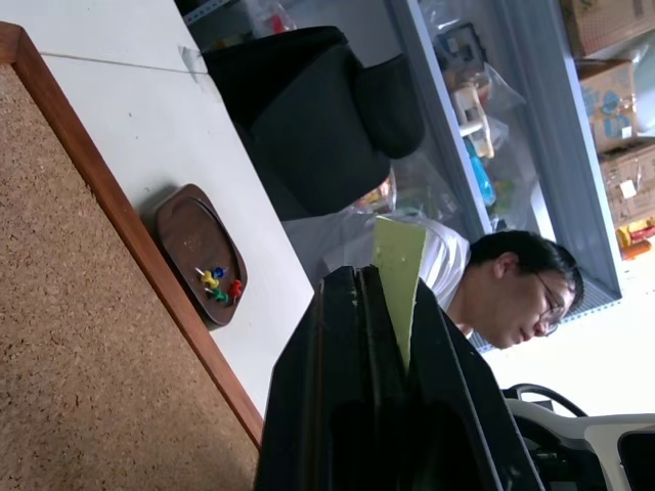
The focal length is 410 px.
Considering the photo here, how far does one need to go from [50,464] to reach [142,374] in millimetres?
56

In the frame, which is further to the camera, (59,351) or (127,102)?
(127,102)

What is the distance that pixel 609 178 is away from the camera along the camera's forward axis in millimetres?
1188

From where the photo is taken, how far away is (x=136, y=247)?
0.706ft

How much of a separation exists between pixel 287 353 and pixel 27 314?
0.128 metres

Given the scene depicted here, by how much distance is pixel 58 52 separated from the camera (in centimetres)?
22.7

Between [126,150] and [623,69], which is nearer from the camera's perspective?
[126,150]

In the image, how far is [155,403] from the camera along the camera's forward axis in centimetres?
18.7

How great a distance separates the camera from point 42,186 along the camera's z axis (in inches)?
6.85

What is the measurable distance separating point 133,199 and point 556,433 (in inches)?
9.73

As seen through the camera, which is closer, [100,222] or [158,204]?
[100,222]

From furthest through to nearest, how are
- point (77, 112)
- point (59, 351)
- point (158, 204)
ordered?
point (158, 204) → point (77, 112) → point (59, 351)

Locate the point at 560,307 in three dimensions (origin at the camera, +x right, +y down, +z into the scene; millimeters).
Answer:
(482, 124, 827)

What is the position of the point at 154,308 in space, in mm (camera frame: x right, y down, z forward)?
(-92, 32, 214)

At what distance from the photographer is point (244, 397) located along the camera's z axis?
25.7cm

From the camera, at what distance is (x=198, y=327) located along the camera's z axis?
239mm

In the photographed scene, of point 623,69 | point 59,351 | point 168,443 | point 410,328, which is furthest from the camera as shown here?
point 623,69

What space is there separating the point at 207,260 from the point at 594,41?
1.170 metres

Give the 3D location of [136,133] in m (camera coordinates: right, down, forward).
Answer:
(-0.135, -0.081, 0.283)

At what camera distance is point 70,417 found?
14.5 centimetres

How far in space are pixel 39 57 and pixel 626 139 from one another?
1.440 m

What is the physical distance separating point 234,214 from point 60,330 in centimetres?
25.7

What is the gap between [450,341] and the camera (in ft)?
0.213
